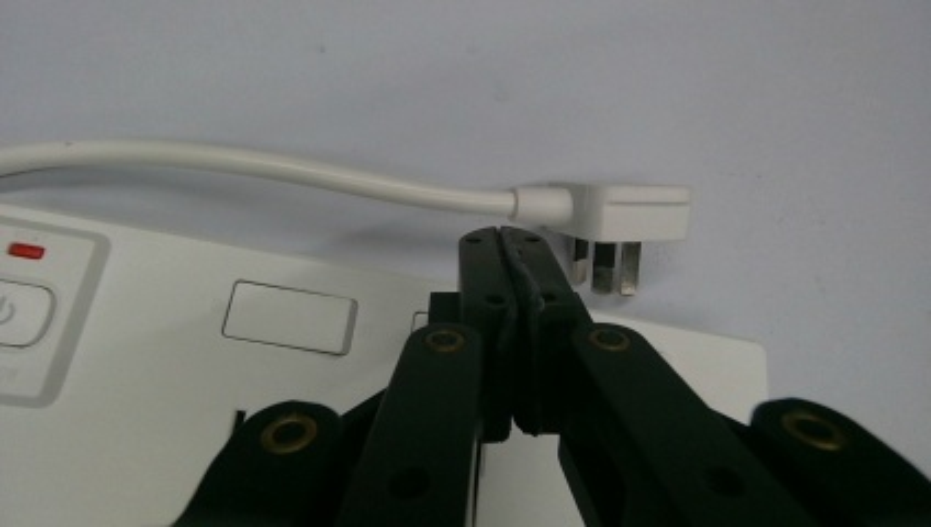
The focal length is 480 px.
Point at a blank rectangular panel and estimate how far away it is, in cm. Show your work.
Pixel: (290, 319)
Edges: (228, 307), (351, 328)
Size in the image = √((351 − 228)² + (328 − 307)²) = 125 px
Physical size ≈ 2.9 cm
Depth = focal length × physical size ÷ size in the image = 480 × 2.9 ÷ 125 = 11.1 cm
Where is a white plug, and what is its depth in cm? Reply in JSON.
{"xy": [626, 216], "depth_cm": 13.3}
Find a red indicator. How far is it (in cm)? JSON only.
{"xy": [27, 251], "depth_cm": 10.5}
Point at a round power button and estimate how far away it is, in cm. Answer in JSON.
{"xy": [12, 315], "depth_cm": 10.1}
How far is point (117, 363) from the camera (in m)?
0.105
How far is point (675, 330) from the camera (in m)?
0.136
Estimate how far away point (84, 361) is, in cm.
10.4
